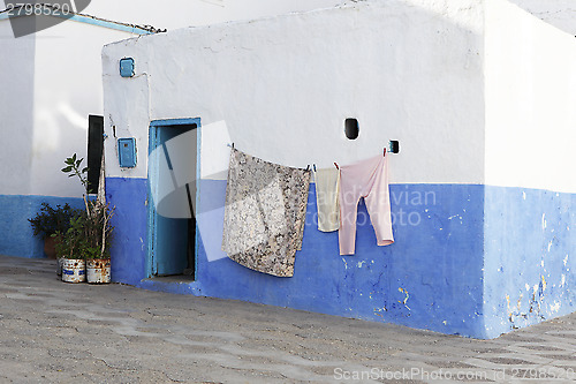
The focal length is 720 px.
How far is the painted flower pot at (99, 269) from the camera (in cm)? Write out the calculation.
Opposite edges: (98, 258), (98, 283)
Real size ≈ 31.8 cm
Size in the image = 283 − 258 = 25 px
Distance from the camera = focal length × real size / size in the image = 720 × 31.8 / 25 = 915.8 cm
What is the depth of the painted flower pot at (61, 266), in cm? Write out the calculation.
Opposite edges: (61, 257), (58, 276)
Real size ≈ 24.9 cm
Size in the image = √((61 − 58)² + (276 − 257)²) = 19 px
Distance from the camera = focal length × real size / size in the image = 720 × 24.9 / 19 = 943.6 cm
